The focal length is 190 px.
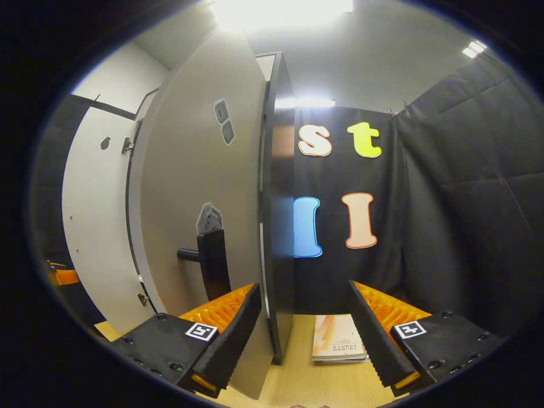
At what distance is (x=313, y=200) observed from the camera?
0.79 metres

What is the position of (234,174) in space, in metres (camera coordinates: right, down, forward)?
(-0.053, -0.047, 0.246)

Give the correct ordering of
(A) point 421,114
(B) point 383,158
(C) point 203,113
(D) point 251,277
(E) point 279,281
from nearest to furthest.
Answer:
(C) point 203,113, (D) point 251,277, (E) point 279,281, (A) point 421,114, (B) point 383,158

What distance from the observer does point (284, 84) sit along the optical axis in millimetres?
389

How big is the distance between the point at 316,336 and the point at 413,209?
0.81 m

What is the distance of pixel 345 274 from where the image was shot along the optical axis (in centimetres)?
80.6

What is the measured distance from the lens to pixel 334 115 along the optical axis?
3.037 ft

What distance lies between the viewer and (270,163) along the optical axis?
1.082 ft

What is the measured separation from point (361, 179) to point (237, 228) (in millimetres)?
815

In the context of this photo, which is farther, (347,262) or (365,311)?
(347,262)

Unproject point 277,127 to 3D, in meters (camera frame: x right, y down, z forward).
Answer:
(0.008, -0.190, 0.364)

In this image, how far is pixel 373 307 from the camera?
0.08 m

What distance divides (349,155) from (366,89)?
848mm

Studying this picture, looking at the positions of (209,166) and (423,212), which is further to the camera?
(423,212)

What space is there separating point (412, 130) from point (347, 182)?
0.54 meters

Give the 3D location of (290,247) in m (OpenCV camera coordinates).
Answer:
(0.057, 0.160, 0.560)

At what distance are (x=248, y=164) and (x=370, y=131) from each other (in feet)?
3.13

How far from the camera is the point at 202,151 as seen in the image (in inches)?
6.70

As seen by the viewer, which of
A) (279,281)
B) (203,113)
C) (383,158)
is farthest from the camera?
(383,158)

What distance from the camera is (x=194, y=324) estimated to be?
0.227 feet

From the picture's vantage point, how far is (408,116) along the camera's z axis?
28.09 inches

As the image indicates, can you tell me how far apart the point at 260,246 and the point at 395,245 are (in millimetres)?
821

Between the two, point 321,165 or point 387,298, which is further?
point 321,165
